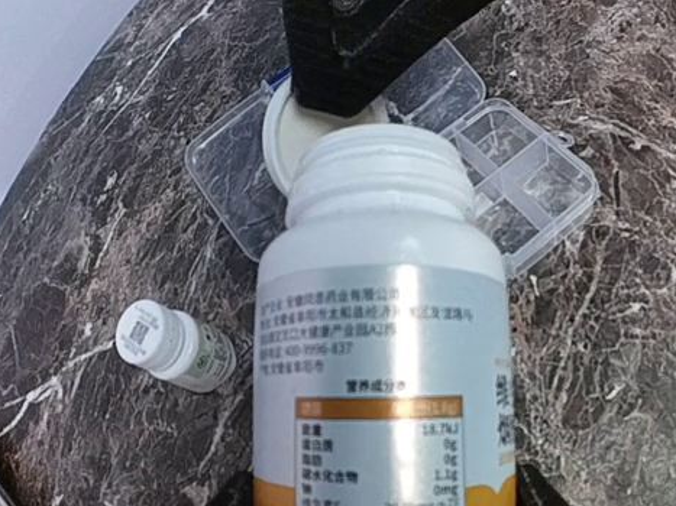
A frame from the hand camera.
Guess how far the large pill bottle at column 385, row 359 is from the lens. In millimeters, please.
71 millimeters
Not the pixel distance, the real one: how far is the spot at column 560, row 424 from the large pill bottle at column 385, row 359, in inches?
4.4 inches
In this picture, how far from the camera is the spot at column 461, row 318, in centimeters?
7.5 centimeters
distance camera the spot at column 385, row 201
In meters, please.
0.085 meters
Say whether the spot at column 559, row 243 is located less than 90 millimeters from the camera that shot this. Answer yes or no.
No
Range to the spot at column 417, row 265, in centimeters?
7.6 centimeters
